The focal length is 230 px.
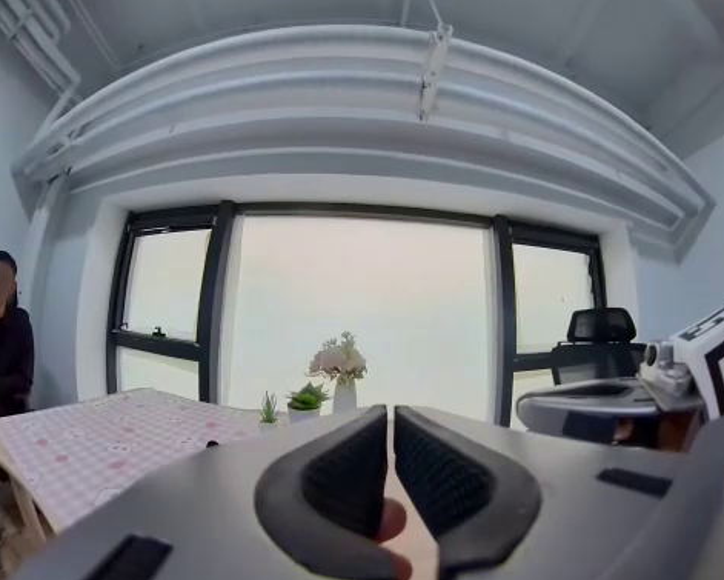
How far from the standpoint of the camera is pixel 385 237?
4.472ft

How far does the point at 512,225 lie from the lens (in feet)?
4.19

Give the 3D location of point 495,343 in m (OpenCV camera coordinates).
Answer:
(0.774, 0.318, 1.199)

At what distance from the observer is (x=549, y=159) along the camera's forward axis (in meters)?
0.97

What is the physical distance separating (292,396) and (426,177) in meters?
1.07

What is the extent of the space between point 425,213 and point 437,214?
0.255ft

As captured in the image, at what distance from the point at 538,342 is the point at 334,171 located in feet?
5.07

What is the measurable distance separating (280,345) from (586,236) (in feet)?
7.42

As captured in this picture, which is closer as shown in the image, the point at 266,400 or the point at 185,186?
the point at 266,400

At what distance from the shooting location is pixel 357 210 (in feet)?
4.35

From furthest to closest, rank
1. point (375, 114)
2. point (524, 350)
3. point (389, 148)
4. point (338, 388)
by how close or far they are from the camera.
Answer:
point (524, 350), point (389, 148), point (375, 114), point (338, 388)

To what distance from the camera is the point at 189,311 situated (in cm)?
130.2

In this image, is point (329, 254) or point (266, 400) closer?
point (266, 400)

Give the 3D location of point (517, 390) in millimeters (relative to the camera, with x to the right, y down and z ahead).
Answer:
(915, 606, 1138)

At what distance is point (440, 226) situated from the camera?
1370 mm

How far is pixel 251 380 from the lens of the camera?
4.083 feet

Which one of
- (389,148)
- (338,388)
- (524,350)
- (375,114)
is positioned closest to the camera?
(338,388)

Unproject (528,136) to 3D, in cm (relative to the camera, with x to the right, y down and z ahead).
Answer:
(78.9, -76.6, 84.1)

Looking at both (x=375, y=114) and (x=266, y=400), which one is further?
(x=375, y=114)

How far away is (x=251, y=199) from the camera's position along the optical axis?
1308 mm

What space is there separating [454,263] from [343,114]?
3.302 ft

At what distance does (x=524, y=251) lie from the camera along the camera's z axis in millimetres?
1287

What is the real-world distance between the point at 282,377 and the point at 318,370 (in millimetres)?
692
